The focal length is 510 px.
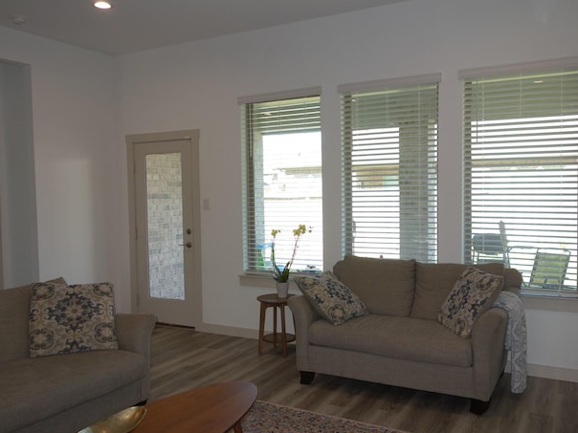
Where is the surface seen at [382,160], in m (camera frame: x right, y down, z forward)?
(0.84, -0.51, 4.64)

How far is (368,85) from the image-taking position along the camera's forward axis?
4612mm

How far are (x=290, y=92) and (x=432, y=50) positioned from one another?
54.0 inches

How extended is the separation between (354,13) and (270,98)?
112cm

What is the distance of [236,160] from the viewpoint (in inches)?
210

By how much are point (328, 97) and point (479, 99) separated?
4.41ft

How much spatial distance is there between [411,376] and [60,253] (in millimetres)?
3889

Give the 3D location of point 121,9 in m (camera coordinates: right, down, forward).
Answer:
(-1.48, -1.84, 4.56)

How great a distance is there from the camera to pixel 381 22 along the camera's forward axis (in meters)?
4.57

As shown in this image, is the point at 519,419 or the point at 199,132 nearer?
the point at 519,419

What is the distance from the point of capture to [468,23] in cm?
422

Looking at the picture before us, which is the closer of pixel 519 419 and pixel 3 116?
pixel 519 419

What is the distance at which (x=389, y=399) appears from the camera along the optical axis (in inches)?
142

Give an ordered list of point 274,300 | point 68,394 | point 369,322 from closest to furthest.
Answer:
point 68,394 < point 369,322 < point 274,300

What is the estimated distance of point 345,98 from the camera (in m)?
4.78

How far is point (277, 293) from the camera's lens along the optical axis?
4921 mm

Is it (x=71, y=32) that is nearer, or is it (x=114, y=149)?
(x=71, y=32)

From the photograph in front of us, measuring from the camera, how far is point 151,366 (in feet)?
14.5

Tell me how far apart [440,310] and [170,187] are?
3.32m

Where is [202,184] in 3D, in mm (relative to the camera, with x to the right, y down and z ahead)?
(-936, -341, 5565)

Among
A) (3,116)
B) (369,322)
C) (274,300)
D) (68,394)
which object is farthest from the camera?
(3,116)

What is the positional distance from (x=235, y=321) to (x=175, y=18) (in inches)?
120

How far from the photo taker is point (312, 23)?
192 inches
